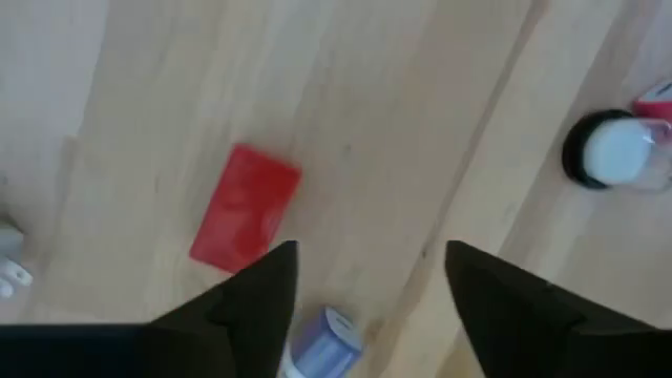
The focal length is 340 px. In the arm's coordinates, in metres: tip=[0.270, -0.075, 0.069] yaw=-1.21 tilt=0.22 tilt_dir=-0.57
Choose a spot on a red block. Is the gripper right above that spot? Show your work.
Red block: pixel (246, 206)
Where the gripper would land: (334, 198)
Gap right in the image ≈ -0.044 m
Gap up in the image ≈ 0.002 m
Image right, in the arm's axes = (cos(yaw), sin(yaw)) = (cos(-1.21), sin(-1.21)) = (0.353, -0.936)
Image up, in the arm's axes = (-sin(yaw), cos(yaw)) = (0.936, 0.353)
Move = gap right × image right + gap up × image up = -0.044 × (0.353, -0.936) + 0.002 × (0.936, 0.353) = (-0.014, 0.042) m
Goal = tip + move = (0.270, -0.075) + (-0.014, 0.042) = (0.256, -0.033) m
Length of the move = √((-0.014)² + 0.042²) = 0.044 m
Lined up (within 0.02 m)? 0.044 ≥ 0.02, so no
